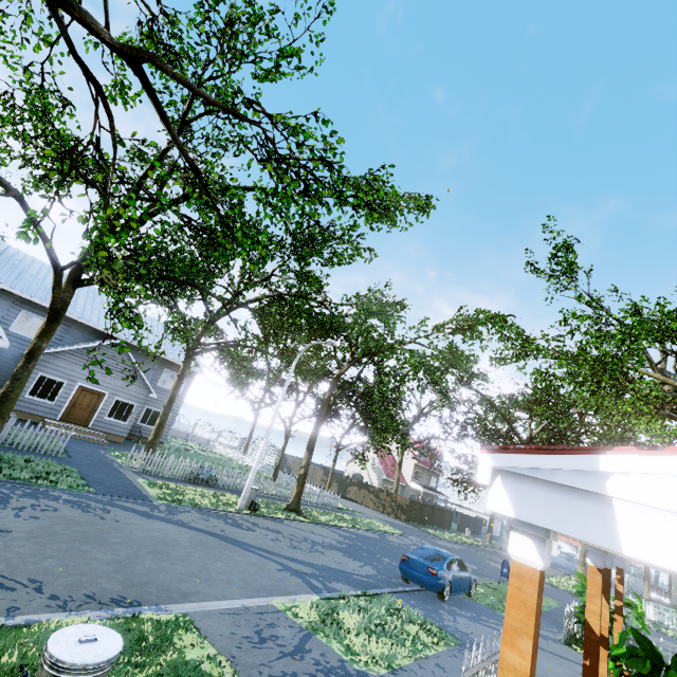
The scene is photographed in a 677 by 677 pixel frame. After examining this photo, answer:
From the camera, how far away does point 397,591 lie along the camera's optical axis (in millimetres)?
11656

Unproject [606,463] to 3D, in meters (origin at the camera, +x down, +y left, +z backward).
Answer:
(0.59, -1.26, -1.59)

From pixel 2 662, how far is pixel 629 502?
6539 mm

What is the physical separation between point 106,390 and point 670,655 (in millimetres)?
28057

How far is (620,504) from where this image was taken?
1521 millimetres

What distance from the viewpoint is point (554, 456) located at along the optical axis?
1722 mm

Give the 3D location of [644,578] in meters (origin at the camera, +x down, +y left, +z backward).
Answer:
(25.90, -33.11, -36.59)

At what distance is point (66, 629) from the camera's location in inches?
134

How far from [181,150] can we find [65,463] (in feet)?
44.4

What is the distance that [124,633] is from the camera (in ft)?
17.2

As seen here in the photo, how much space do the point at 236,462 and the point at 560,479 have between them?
34257 millimetres

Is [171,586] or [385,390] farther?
[385,390]

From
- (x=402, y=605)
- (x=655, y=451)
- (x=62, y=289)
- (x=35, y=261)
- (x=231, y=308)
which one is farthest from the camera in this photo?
(x=35, y=261)

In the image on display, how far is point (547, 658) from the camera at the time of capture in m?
9.81

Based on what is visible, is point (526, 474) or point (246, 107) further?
point (246, 107)

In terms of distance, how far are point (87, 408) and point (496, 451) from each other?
24397 mm

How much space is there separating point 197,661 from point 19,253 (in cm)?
2905

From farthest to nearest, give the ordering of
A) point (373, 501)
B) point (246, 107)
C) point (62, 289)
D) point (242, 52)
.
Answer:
point (373, 501)
point (62, 289)
point (242, 52)
point (246, 107)

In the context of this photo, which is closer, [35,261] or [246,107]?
[246,107]

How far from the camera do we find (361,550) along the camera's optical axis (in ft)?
52.0

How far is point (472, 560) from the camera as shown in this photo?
24.4 m

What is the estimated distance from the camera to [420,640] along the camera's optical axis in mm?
8172

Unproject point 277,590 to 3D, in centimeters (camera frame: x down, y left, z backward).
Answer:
(642, 155, -862)
